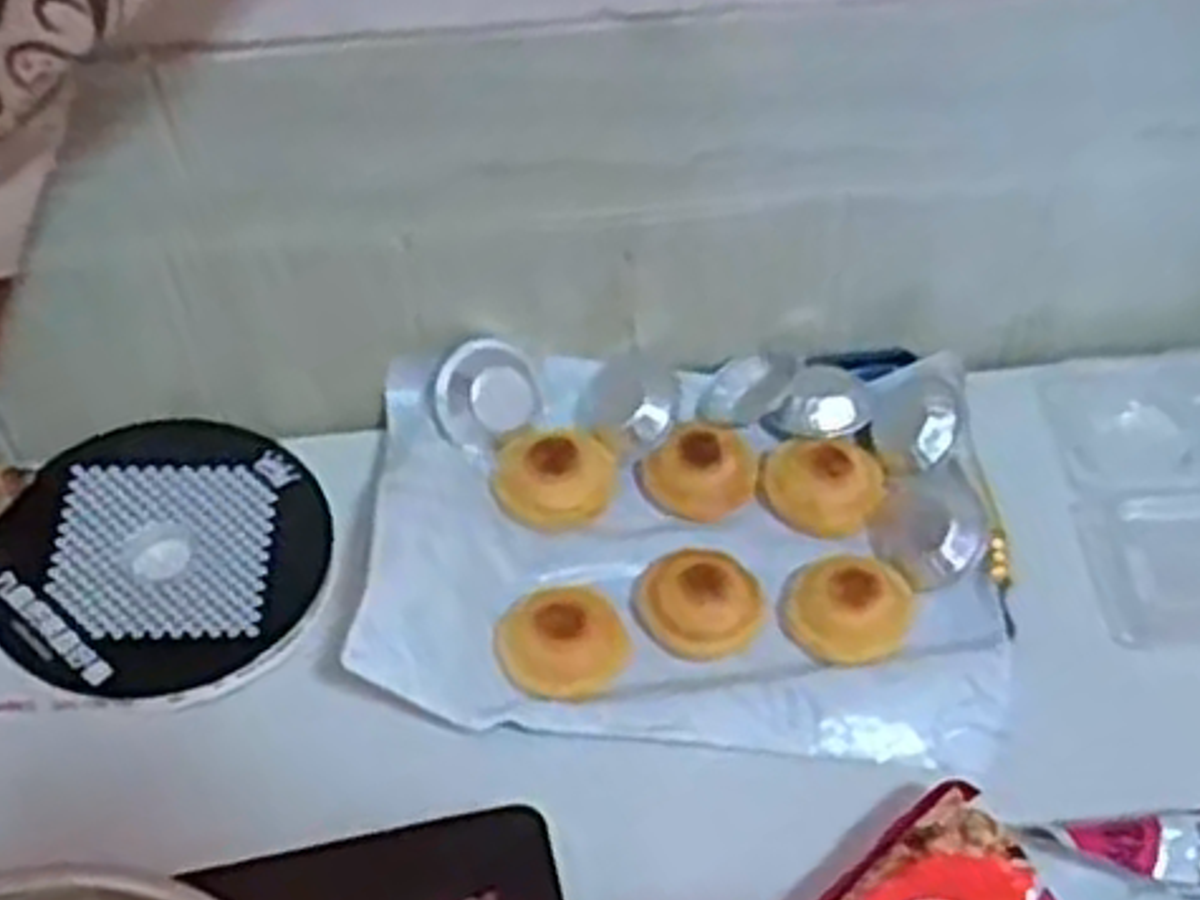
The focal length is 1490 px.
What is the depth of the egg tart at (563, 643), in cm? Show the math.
Edges: (493, 643), (634, 644)
Physical size: about 7.3 cm
Size in the image = sqrt((634 - 493)^2 + (644 - 643)^2) = 141 px
Depth = focal length * physical size / size in the image = 1490 * 7.3 / 141 = 77.1 cm
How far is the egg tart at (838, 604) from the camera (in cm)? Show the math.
Edges: (777, 613), (915, 612)
Physical size: about 7.4 cm
Size in the image = sqrt((915 - 777)^2 + (613 - 612)^2) = 138 px
Depth = focal length * physical size / size in the image = 1490 * 7.4 / 138 = 79.9 cm
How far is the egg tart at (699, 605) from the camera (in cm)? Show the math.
Edges: (633, 605), (767, 605)
Physical size: about 7.2 cm
Size in the image = 767 - 633 = 134 px
Depth = focal length * physical size / size in the image = 1490 * 7.2 / 134 = 80.1 cm
